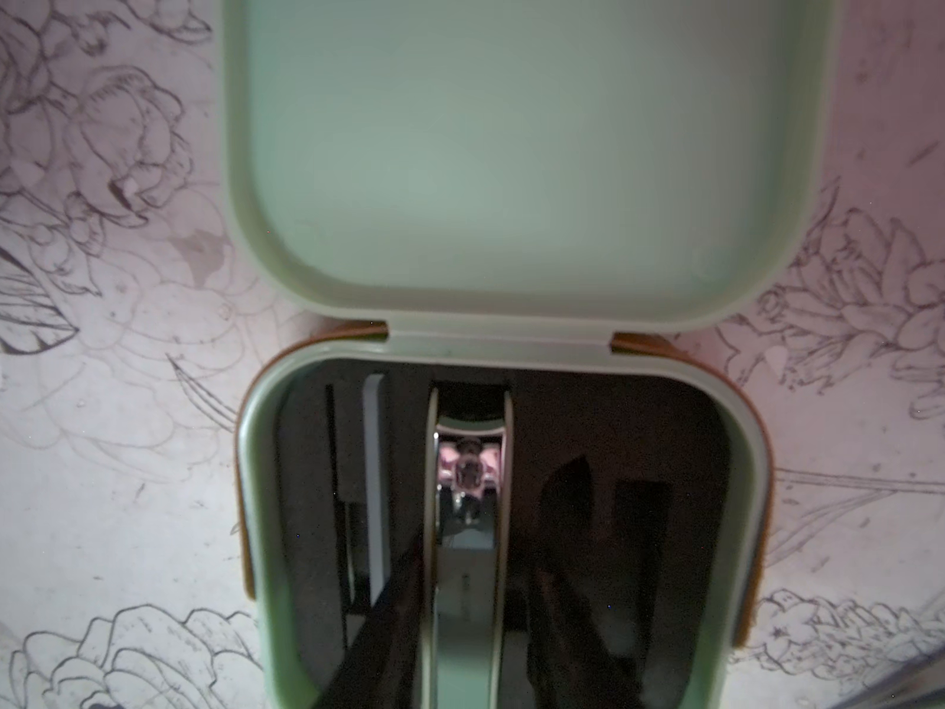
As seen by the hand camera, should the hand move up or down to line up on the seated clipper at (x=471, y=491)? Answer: up
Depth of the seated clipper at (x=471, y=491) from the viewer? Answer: ~82 mm
